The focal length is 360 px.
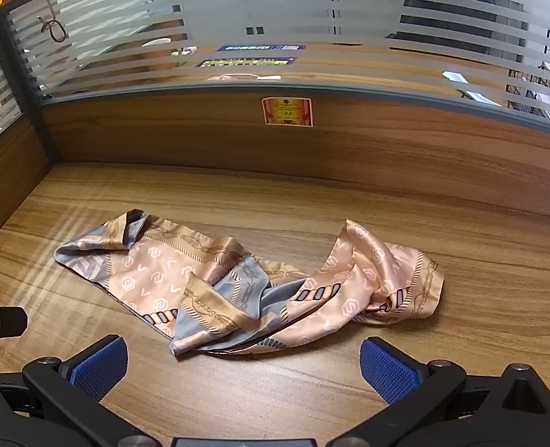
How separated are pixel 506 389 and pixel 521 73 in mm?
398

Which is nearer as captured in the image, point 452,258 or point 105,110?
point 452,258

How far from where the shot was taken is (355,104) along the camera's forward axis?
41.5 cm

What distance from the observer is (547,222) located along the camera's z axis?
1.348 ft

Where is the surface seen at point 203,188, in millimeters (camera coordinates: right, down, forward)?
(-101, -50, 516)

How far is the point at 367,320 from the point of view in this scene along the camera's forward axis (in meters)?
0.340

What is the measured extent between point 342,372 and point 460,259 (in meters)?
0.197

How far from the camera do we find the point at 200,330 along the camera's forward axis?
1.118 ft

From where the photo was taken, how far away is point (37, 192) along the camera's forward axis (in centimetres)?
57.4

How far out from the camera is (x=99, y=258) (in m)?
0.436

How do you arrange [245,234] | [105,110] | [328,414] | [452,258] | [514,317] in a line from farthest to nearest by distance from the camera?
[105,110] → [245,234] → [452,258] → [514,317] → [328,414]

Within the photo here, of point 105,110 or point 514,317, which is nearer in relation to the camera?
point 514,317

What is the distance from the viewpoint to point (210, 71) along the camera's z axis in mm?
443

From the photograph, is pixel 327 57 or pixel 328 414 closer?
pixel 328 414

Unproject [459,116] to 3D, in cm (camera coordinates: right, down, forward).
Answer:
(21.8, -12.9, 37.9)

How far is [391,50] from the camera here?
0.361 meters

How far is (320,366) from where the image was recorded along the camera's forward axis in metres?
0.319

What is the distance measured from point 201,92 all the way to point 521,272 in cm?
46.3

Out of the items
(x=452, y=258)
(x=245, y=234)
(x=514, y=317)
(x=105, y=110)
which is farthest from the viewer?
(x=105, y=110)

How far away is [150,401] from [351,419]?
0.188 m

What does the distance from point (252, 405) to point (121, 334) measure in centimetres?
16.6

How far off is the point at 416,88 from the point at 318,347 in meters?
0.309

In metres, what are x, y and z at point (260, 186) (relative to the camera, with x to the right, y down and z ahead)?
(-0.020, -0.051, 0.508)
